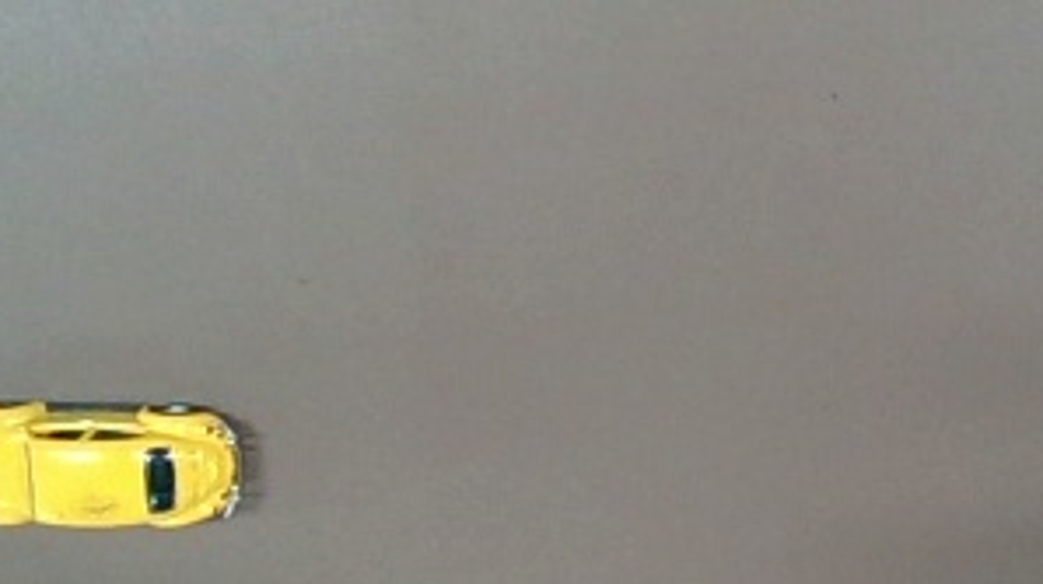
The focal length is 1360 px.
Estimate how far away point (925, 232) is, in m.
0.523
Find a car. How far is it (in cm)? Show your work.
Location: (103, 466)
Endpoints: (99, 529), (102, 407)
Span in the image = √((102 - 99)² + (529 - 407)²) = 122 px
Physical span ≈ 4.7 cm
Depth = focal length × physical span / span in the image = 1360 × 4.7 / 122 = 52.4 cm
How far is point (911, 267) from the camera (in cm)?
52.5
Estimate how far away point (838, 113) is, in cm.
51.5
